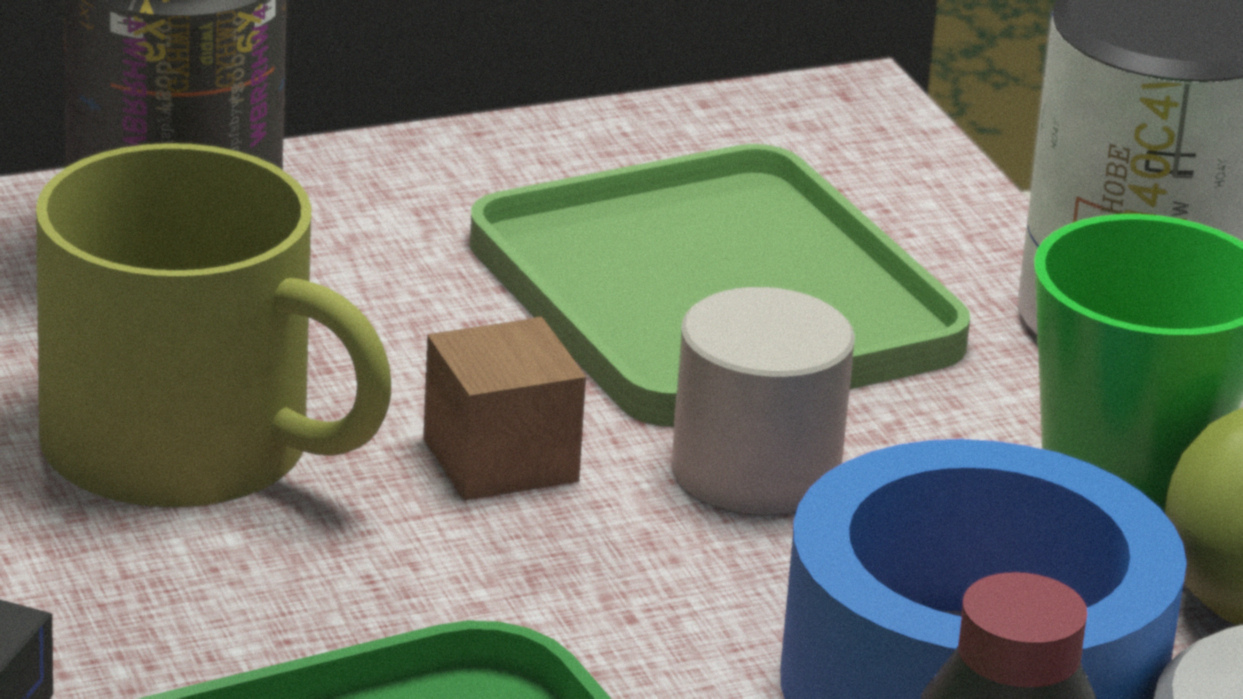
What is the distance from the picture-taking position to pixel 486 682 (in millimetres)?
1173

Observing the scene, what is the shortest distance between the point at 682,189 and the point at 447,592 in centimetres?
24.9

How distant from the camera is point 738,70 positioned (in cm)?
171.5

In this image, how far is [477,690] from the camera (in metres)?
1.17

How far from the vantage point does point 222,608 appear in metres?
1.20

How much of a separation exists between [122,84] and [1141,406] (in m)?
0.32

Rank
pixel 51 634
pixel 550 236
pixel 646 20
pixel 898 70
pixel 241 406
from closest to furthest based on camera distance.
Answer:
1. pixel 51 634
2. pixel 241 406
3. pixel 550 236
4. pixel 898 70
5. pixel 646 20

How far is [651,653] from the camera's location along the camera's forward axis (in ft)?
3.92

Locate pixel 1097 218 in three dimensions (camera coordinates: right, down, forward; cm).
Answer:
(14.0, -3.8, 127.0)

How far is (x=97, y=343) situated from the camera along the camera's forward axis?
122.2cm

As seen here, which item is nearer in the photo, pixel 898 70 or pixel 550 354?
pixel 550 354

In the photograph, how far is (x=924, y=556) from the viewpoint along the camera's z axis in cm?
121.0

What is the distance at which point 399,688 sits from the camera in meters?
1.17

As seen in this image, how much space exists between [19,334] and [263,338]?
12.5 cm

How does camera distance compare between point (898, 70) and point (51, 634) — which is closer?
point (51, 634)

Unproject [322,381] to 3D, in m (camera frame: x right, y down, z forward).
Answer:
(-0.090, 0.010, 1.310)

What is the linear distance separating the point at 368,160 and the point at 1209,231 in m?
0.31
